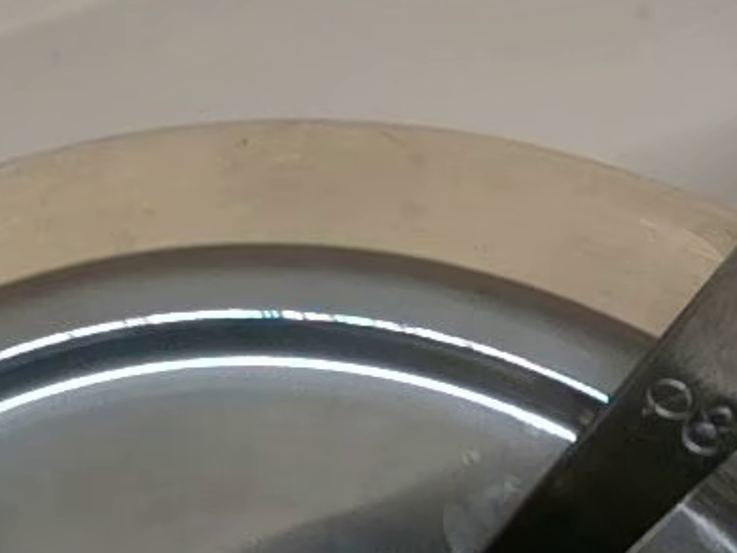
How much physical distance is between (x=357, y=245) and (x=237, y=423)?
0.109ft

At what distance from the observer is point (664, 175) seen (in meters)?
0.21

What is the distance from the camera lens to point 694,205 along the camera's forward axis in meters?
0.19

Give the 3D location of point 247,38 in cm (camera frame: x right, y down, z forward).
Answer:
(-2.2, -4.1, 22.1)

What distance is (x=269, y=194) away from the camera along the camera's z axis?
196mm

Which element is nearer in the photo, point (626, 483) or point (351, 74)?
point (626, 483)

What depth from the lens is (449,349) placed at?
0.605 feet

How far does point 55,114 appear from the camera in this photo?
8.51 inches

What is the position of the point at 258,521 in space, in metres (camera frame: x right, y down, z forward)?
(-0.017, 0.036, 0.179)

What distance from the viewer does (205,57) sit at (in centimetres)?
22.0

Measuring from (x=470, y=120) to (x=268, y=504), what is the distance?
0.247 feet

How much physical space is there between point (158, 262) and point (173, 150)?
0.067ft

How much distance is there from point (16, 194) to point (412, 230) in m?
0.06

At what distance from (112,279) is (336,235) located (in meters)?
0.04

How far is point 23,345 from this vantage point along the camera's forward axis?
0.19m

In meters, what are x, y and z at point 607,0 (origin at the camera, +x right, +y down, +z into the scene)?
(0.040, -0.047, 0.221)

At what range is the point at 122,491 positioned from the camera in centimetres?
18.0

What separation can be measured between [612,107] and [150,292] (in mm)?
83

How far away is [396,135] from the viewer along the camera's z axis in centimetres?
20.1
